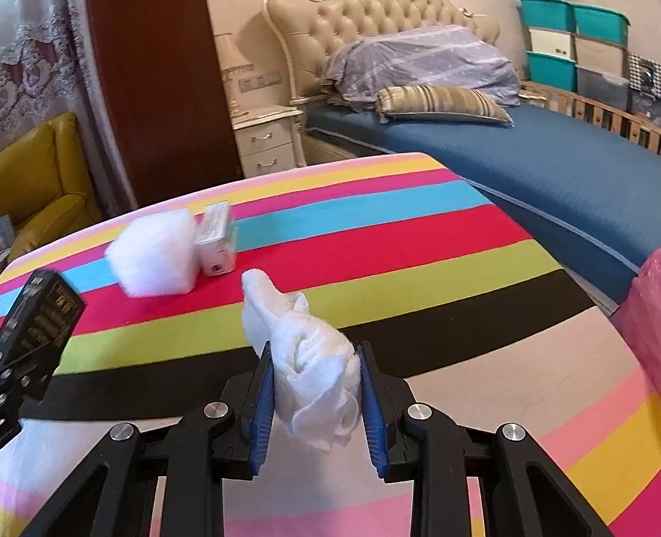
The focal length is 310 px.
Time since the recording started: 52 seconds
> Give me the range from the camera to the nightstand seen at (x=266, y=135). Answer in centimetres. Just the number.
146.4
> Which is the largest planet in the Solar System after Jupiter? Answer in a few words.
Saturn
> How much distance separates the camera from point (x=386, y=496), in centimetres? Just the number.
10.9
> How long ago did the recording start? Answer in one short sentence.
The recording started 52 seconds ago.
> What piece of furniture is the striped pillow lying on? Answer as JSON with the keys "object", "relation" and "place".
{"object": "striped pillow", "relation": "on", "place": "bed"}
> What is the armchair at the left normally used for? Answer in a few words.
Sitting on
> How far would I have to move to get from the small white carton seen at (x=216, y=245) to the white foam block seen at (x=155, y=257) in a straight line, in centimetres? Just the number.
5.0
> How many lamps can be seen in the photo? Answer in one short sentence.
There is one lamp in the photo.
